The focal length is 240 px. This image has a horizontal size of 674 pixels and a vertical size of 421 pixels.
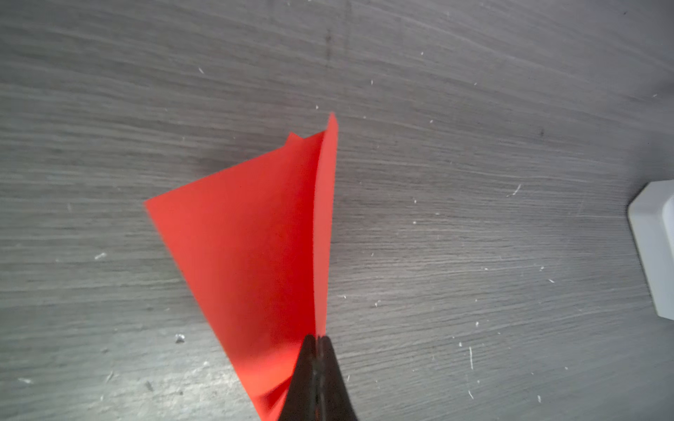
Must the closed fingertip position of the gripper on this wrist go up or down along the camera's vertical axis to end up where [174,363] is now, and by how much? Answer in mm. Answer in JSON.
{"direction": "down", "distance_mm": 22}

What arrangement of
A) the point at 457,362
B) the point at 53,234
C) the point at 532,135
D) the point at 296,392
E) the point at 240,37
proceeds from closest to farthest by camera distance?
the point at 296,392 → the point at 53,234 → the point at 240,37 → the point at 457,362 → the point at 532,135

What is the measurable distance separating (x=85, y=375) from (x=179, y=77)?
143 millimetres

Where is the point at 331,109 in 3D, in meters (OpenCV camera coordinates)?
(0.005, -0.062, 0.150)

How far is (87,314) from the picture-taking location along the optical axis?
11.0cm

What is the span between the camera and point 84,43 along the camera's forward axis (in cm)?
11.1

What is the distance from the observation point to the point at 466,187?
0.18 m

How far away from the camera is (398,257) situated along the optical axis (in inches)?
6.47

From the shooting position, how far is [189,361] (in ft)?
0.41

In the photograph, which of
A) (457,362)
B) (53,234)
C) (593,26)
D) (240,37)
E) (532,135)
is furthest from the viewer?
(593,26)

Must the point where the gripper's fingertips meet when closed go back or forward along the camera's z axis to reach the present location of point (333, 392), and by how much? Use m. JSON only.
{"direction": "back", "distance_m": 0.030}

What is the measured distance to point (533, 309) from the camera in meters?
0.21

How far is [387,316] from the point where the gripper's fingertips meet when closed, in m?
0.08

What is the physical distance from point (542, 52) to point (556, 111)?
52 millimetres

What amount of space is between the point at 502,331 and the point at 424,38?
0.743 ft

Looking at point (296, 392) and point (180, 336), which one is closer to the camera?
point (296, 392)

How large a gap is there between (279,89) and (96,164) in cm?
9.8

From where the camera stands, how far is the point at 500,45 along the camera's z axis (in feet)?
0.65

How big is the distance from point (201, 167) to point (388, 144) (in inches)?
4.61

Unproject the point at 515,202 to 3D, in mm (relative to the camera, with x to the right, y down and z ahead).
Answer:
(164, -8, 202)

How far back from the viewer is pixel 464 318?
0.18 meters

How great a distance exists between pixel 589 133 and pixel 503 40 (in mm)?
136

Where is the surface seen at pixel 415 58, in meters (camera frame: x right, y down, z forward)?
(0.067, -0.105, 0.171)

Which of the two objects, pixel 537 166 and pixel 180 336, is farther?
pixel 537 166

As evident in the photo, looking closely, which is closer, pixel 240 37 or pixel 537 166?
pixel 240 37

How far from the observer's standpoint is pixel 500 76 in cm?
19.8

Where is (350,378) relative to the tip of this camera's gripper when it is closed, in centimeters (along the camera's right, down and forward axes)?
(1.8, 5.0, 5.8)
